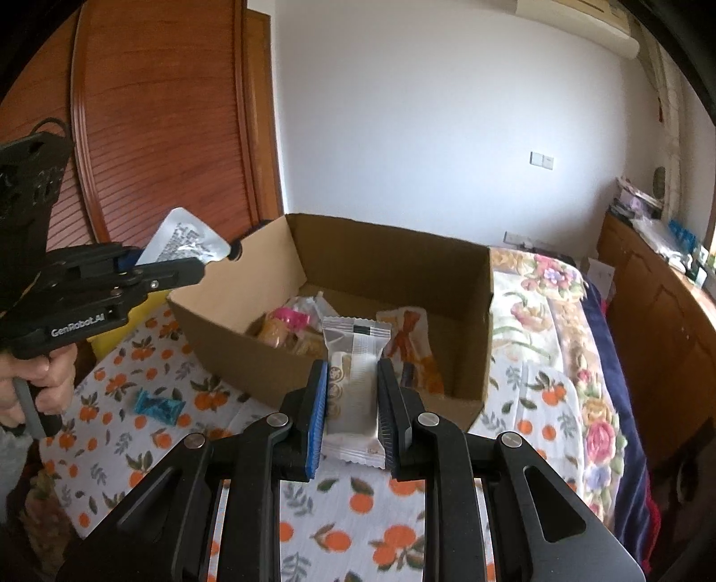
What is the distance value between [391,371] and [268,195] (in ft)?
7.041

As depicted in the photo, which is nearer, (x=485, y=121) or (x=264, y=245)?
(x=264, y=245)

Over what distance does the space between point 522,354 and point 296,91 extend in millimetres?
2170

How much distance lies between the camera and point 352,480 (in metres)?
0.213

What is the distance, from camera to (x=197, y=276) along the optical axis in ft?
0.546

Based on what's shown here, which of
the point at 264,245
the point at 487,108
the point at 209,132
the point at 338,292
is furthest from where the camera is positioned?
the point at 487,108

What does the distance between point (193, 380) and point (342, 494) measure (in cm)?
23.0

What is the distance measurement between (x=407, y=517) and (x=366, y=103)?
2.045m

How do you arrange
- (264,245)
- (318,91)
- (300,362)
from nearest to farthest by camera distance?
(300,362), (264,245), (318,91)

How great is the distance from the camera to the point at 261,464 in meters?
0.059

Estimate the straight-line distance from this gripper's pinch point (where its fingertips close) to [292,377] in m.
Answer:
0.092

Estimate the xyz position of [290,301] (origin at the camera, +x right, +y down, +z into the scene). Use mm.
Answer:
(-93, 8, 416)

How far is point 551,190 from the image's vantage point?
4.563ft

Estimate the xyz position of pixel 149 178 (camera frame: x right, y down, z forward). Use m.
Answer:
(-0.629, -0.366, 0.629)

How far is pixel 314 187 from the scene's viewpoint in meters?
2.077

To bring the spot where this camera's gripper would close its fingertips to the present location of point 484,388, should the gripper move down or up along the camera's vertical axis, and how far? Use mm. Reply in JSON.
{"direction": "down", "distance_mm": 22}

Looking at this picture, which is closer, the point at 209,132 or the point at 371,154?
the point at 209,132

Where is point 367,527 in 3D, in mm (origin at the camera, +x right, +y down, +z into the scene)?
(14, 197, 174)

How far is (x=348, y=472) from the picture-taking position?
219 millimetres

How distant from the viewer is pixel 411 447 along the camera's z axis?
7.1cm

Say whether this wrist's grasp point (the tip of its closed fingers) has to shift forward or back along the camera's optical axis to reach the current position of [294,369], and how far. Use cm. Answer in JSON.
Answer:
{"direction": "forward", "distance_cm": 6.4}

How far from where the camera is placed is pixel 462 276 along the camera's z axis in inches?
13.39

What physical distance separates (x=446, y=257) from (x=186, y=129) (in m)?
0.934

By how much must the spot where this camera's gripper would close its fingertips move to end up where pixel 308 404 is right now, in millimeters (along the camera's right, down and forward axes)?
(-15, 0, -43)

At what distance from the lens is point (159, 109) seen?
55.6cm

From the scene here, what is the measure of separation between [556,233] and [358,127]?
159.8 centimetres

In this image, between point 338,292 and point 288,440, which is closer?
point 288,440
